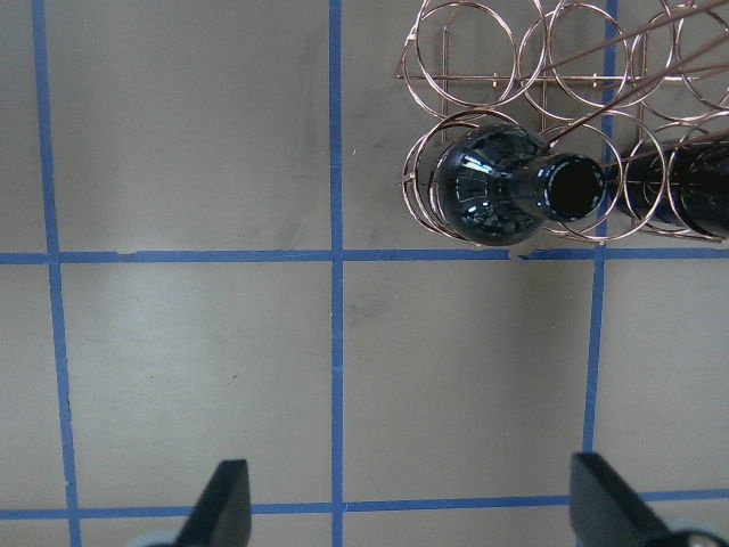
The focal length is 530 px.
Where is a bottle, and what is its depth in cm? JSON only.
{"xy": [499, 182], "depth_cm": 27.9}
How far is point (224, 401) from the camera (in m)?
0.478
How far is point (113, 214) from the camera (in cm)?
45.2
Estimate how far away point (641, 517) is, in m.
0.111
